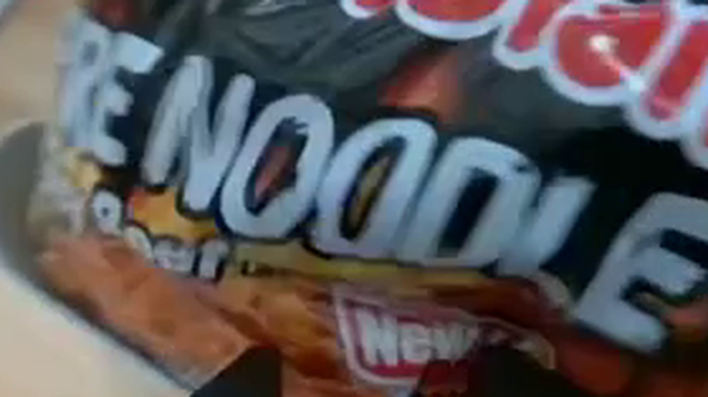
The z-distance from the camera to the spot at column 651, row 390 is 9.5cm.
The spot at column 448, row 163 lies at roughly 9.0cm from the camera.
Relative to the camera, the spot at column 294, row 367 sits at a depth of 11.2cm.
